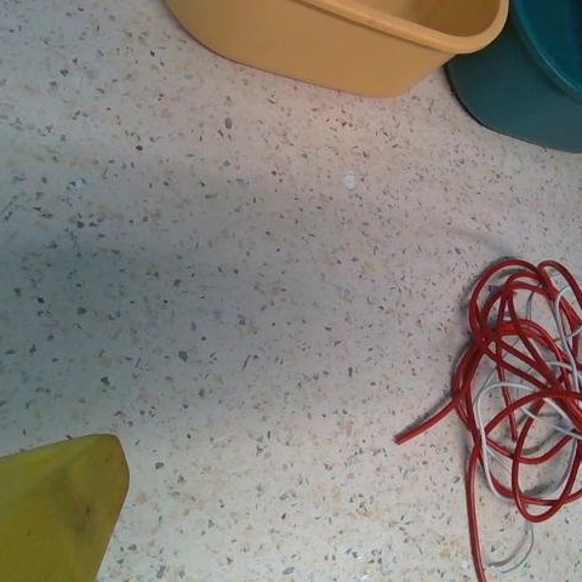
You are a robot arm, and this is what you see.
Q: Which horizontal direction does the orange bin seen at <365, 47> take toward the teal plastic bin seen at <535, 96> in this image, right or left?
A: right
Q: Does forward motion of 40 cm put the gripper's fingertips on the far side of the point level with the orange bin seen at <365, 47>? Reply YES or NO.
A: YES
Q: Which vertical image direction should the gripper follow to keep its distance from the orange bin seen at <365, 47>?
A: down
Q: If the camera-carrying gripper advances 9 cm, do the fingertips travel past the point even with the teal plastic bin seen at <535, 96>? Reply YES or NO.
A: NO
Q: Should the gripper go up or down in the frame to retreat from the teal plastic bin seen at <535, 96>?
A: down
